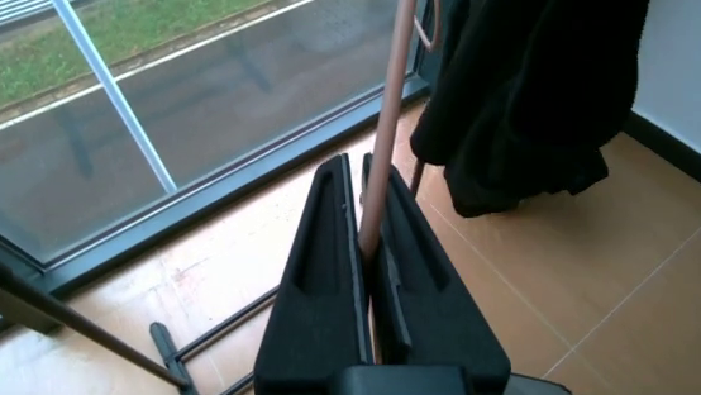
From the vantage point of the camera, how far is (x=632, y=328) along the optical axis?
122.0cm

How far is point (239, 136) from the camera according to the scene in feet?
4.472

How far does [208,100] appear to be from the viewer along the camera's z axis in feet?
3.850

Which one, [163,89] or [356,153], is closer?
[163,89]

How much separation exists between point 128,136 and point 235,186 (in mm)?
389

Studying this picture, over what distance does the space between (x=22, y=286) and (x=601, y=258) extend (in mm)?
1476

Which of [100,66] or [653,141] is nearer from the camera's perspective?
[100,66]

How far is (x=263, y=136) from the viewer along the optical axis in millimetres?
1438

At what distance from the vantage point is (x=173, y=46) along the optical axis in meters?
0.987

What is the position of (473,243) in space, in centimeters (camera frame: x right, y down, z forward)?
(39.5, 14.8, 136.4)

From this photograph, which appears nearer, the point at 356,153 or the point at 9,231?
the point at 9,231

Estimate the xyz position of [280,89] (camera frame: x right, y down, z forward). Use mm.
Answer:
(-230, -353, 1325)

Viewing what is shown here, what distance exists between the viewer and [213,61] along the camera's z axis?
1.089 metres

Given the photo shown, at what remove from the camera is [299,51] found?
1.260 m

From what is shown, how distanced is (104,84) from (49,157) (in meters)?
0.243

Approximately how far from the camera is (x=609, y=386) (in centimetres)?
112.9

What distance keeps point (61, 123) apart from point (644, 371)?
163.3 cm

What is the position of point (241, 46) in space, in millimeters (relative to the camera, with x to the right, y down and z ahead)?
(-304, -419, 1113)

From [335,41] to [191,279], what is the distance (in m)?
0.882

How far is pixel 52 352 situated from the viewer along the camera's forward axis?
1122 mm

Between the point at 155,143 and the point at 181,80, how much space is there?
21.5cm
